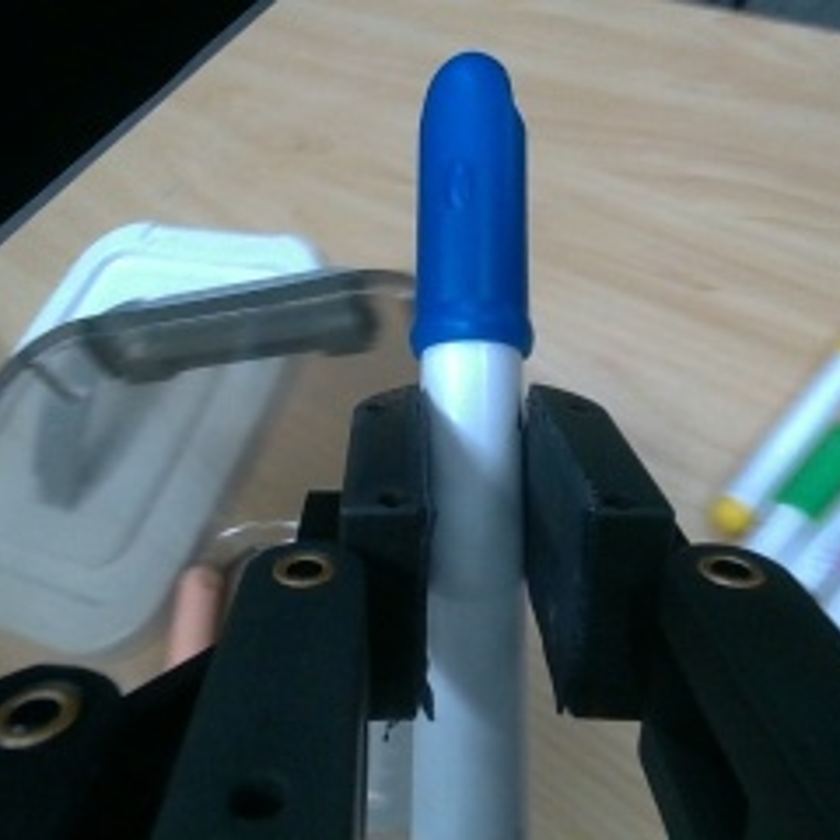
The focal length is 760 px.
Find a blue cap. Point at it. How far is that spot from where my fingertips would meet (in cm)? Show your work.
Where the fingertips would meet: at (457, 477), depth ≈ 11.2 cm
Blue cap: at (470, 211), depth ≈ 11.4 cm
Ahead = object depth − fingertip depth = 11.4 − 11.2 = 0.2 cm
Right of the fingertips ≈ 0.2 cm
Down from the fingertips ≈ -4.0 cm
Total distance = √(ahead² + right² + down²) = √(0.2² + 0.2² + (-4.0)²) = 4.0 cm
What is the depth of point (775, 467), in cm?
28.5
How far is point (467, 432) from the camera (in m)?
0.10
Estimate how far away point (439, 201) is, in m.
0.12
